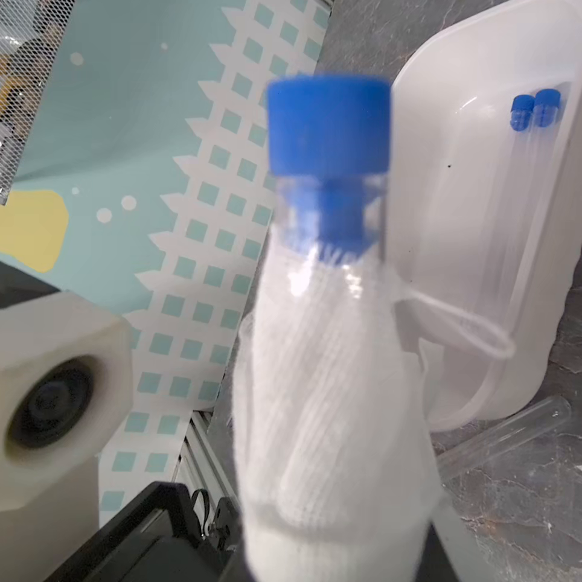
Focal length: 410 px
1. If the held test tube at (330, 201) and the loose tube at (509, 430) were swept rightward together in the camera's view, which of the held test tube at (330, 201) or the loose tube at (509, 430) would be at the back, liable to be bumped from behind?
A) the held test tube
B) the loose tube
A) the held test tube
2. To help a person at the camera spot the loose tube at (509, 430), should I tell them it's left or right of the held test tube at (330, 201)?
A) left
B) right
B) right
3. Which of the held test tube at (330, 201) or the loose tube at (509, 430) leaves more empty space between itself and the bottom of the image?
A) the loose tube
B) the held test tube
B) the held test tube
